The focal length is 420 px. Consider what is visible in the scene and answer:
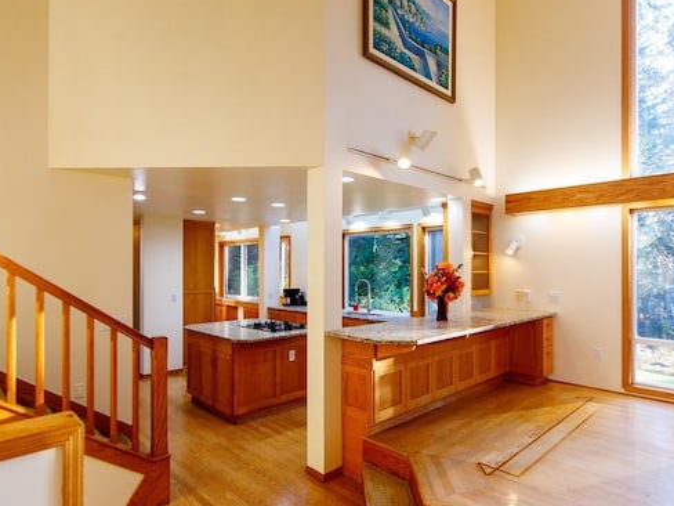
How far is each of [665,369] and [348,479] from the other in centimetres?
335

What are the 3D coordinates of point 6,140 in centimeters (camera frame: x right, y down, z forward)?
(-247, -85, 318)

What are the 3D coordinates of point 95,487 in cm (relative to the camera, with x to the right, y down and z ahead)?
(-149, 145, 272)

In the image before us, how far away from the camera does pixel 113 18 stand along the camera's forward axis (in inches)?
125

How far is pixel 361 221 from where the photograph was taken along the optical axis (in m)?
6.88

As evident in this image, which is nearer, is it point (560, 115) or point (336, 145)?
point (336, 145)

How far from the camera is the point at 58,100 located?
323 centimetres

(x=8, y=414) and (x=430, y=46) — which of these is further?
(x=430, y=46)

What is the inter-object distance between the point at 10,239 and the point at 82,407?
1394mm

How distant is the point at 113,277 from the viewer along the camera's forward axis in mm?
3593

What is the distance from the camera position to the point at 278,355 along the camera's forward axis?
4.74 m

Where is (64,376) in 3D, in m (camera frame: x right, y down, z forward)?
(-1.63, 0.73, 2.59)

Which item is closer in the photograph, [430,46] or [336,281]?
[336,281]

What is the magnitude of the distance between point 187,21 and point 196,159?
41.6 inches

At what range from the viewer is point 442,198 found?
4690 mm

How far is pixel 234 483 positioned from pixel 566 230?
4189 millimetres

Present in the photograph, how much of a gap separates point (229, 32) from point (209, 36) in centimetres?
16

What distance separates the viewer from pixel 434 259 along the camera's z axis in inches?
238

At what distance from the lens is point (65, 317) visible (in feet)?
8.45

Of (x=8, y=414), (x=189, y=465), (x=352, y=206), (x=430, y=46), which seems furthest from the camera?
(x=352, y=206)

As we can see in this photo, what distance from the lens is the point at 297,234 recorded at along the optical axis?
25.9ft

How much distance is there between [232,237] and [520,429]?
280 inches

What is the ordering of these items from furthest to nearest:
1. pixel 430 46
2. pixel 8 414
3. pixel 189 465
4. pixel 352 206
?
pixel 352 206 > pixel 430 46 > pixel 189 465 > pixel 8 414
